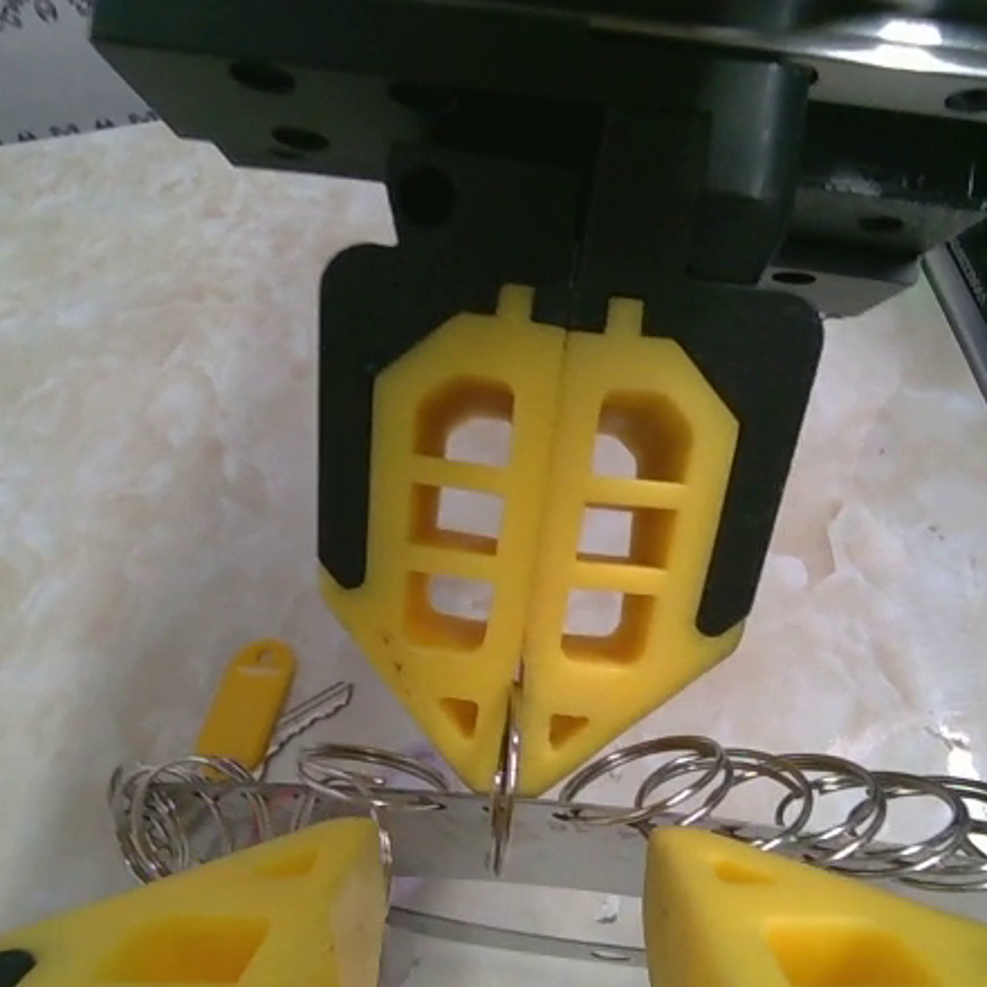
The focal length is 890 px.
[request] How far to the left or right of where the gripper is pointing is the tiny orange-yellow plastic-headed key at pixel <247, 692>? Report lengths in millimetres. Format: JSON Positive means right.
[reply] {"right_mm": -84}
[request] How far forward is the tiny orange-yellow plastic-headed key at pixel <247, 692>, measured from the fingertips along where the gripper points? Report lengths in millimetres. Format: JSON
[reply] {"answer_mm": 159}
